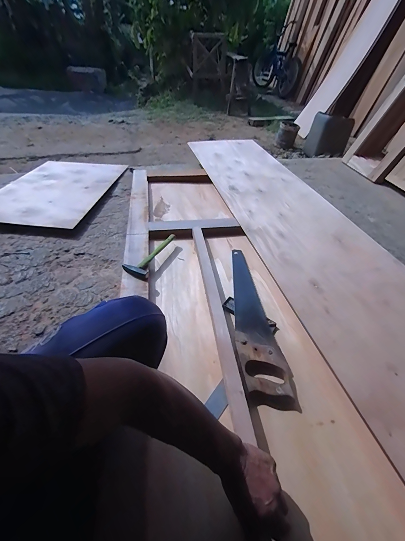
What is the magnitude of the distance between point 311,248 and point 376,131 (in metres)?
1.386

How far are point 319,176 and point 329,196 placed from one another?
0.250m

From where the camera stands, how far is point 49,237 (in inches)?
41.99

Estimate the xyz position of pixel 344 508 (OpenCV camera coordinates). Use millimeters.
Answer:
(244, 409, 437)

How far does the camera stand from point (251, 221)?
1027 millimetres

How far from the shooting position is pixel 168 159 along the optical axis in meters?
2.171

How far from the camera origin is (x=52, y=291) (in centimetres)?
86.5

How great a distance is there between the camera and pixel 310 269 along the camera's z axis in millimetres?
843

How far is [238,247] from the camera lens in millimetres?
958

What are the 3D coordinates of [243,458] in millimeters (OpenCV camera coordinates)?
(66, 298, 404)

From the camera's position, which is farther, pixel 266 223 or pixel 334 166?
pixel 334 166

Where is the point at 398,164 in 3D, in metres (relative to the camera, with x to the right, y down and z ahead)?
(1.148, -0.621, 1.490)

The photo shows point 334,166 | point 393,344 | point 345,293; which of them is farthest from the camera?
point 334,166

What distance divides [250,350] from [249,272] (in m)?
0.306

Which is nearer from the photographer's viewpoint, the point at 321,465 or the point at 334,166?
the point at 321,465

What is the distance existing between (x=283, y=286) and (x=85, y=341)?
0.587 m

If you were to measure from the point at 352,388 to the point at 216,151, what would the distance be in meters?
1.485

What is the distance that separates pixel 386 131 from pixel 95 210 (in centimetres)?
193.9

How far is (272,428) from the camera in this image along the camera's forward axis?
538mm

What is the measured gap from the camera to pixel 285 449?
512mm

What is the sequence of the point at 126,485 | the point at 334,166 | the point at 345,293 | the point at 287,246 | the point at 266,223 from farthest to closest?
1. the point at 334,166
2. the point at 266,223
3. the point at 287,246
4. the point at 345,293
5. the point at 126,485

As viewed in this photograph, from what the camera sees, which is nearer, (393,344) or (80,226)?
(393,344)

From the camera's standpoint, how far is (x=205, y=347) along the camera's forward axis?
2.134ft
